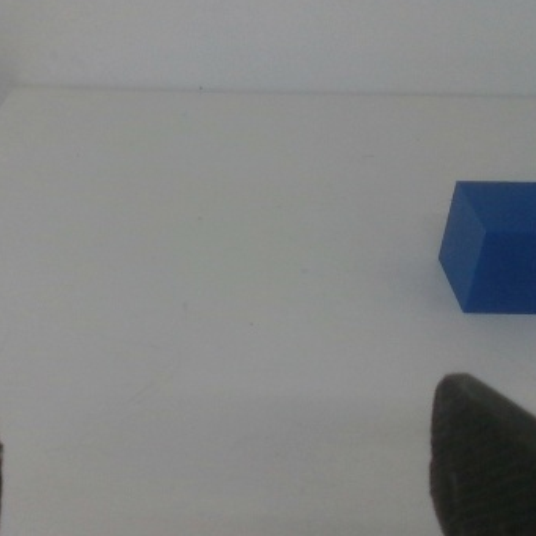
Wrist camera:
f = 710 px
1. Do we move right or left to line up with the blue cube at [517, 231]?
Right for the blue cube at [517, 231].
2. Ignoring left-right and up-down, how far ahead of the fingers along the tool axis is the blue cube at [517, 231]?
The blue cube at [517, 231] is 21.1 centimetres ahead.
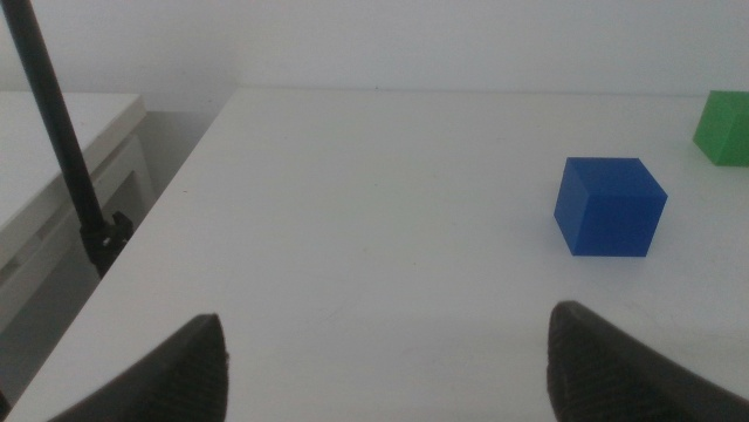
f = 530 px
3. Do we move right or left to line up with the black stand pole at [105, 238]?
Left for the black stand pole at [105, 238].
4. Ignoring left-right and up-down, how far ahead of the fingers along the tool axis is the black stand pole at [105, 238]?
The black stand pole at [105, 238] is 32.4 centimetres ahead.
